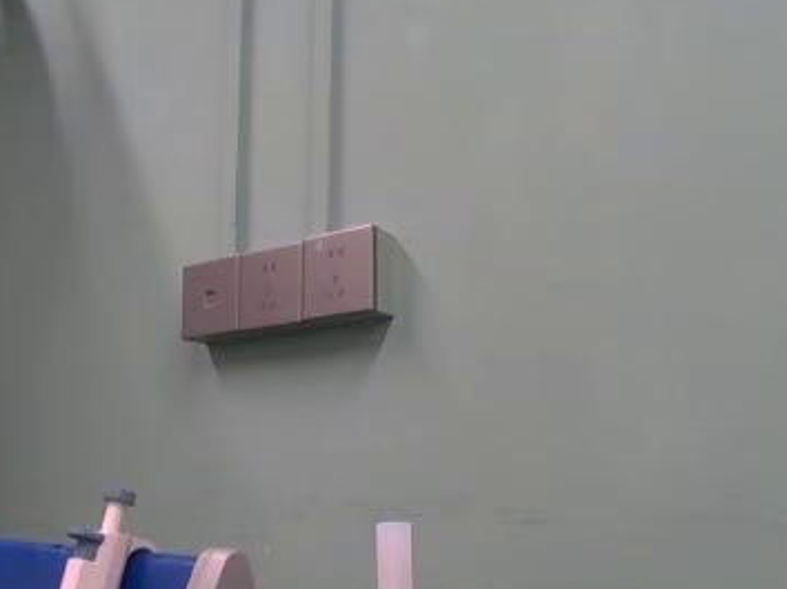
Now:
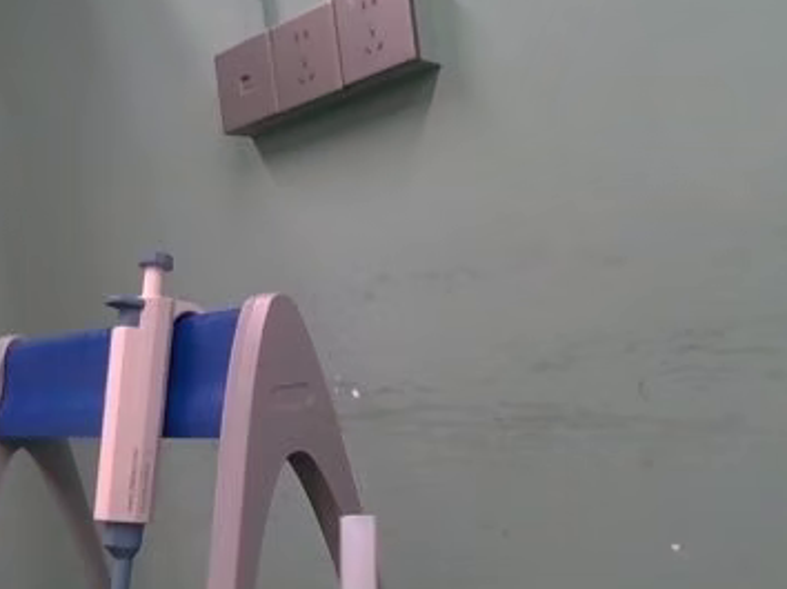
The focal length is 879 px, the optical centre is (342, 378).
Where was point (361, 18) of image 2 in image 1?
[327, 264]
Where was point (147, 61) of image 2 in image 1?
[117, 255]
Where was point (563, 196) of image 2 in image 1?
[491, 456]
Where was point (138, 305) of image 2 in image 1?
[98, 540]
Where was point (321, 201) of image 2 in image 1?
[264, 416]
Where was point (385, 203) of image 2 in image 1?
[326, 430]
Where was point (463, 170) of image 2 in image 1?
[402, 414]
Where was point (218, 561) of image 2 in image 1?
out of view
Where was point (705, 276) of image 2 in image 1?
[613, 552]
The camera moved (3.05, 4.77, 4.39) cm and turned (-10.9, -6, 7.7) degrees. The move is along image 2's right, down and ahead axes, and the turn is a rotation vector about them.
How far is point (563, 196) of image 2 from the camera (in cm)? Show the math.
Same point in image 1: (491, 456)
Lens distortion: small
Without the rotation = (491, 456) rotated by (10.9, 6, -7.7) degrees = (586, 261)
Disparity in y = 261 - 196 = 65 px
Pixels from centre = 261 - 378 = -117 px
Depth = (focal length * move down - pixels from centre * move ahead) / disparity = (879 * 4.77 - (-117) * 4.39) / 65 = (4192.83 - (-513.63)) / 65 = 4706.46 / 65 = 72.4 cm
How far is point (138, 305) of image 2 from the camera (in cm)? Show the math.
Same point in image 1: (98, 540)
Lens distortion: small
Without the rotation = (98, 540) rotated by (10.9, 6, -7.7) degrees = (210, 393)
Disparity in y = 393 - 305 = 88 px
Pixels from centre = 393 - 378 = 15 px
Depth = (focal length * move down - pixels from centre * move ahead) / disparity = (879 * 4.77 - 15 * 4.39) / 88 = (4192.83 - 65.85) / 88 = 4126.98 / 88 = 46.9 cm
